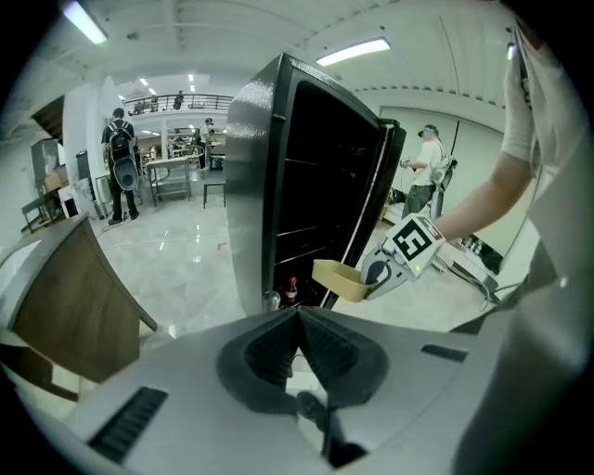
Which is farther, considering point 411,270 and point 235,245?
point 235,245

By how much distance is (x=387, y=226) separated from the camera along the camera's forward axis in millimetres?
2653

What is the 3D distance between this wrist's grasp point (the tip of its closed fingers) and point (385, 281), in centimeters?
22.3

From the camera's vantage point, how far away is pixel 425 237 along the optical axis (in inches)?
6.62

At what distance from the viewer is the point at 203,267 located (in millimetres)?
1108

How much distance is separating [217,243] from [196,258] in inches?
12.03

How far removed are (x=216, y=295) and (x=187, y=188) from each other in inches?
103.63

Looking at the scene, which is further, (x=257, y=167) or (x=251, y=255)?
(x=251, y=255)

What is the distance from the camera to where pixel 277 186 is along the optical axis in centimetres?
23.2

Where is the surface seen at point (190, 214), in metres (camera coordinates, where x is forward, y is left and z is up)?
(1.904, 1.677, 0.366)

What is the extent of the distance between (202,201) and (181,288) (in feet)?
6.884

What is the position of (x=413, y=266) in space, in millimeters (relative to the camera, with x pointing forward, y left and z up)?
(187, -189, -47)

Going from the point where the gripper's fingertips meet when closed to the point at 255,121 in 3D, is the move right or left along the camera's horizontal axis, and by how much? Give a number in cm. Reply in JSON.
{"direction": "left", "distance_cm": 8.1}

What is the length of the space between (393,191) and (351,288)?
10.711 feet

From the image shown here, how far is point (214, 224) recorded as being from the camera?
5.788 ft

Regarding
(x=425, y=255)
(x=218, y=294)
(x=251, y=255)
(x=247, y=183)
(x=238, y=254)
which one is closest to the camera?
(x=425, y=255)

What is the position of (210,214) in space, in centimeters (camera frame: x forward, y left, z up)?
(199.1, 135.8, 36.3)

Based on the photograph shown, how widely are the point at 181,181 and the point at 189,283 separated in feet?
8.285

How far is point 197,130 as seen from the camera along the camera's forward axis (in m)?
2.978

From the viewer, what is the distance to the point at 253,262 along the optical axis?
0.361 meters

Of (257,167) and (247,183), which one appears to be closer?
(257,167)

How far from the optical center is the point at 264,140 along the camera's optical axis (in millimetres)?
191

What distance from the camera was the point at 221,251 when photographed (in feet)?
4.383

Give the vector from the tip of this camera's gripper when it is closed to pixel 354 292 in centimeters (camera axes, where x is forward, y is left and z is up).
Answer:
(16.8, -11.5, -6.5)

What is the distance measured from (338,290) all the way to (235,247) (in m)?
0.401

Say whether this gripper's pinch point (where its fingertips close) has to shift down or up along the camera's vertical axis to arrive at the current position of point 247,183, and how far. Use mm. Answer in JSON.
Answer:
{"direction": "up", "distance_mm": 171}

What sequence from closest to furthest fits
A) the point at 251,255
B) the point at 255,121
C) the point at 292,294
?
the point at 255,121, the point at 251,255, the point at 292,294
